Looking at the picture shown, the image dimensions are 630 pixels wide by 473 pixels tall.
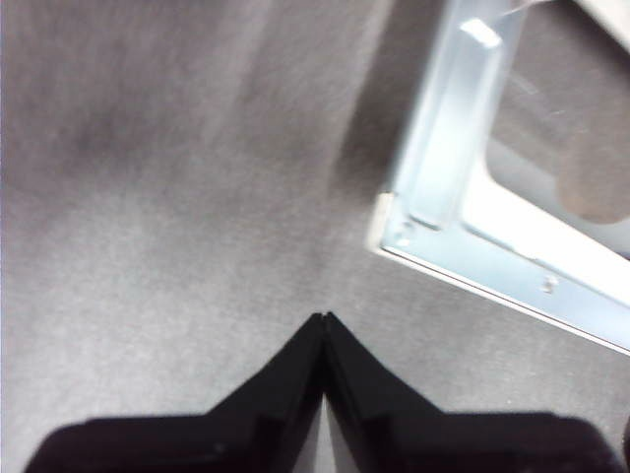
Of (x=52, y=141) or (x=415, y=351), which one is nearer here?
(x=52, y=141)

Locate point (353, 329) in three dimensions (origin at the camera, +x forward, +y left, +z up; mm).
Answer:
(204, -14, -42)

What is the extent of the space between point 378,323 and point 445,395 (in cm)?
6.0

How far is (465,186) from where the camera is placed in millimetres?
159

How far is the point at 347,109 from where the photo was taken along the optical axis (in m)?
0.191

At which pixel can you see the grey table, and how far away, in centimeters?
(157, 217), 16.3 centimeters

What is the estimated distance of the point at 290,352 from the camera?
0.104m

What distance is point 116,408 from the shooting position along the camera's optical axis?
16.3 cm

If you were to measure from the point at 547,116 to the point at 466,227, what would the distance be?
12.3 centimetres

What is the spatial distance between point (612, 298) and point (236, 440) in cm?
21.3

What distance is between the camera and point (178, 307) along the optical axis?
0.554 ft

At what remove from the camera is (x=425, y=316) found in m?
0.221

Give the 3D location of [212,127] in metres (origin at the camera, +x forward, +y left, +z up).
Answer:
(0.168, 0.041, 0.041)

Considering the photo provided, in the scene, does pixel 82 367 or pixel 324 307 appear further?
pixel 324 307

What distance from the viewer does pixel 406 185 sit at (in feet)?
0.479

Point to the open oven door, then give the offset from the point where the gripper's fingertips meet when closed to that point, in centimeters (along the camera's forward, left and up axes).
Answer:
(463, 177), offset (3.5, -4.8, 5.1)

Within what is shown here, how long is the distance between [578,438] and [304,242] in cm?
14.3

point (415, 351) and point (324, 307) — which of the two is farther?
point (415, 351)

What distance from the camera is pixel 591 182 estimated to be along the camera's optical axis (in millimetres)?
264
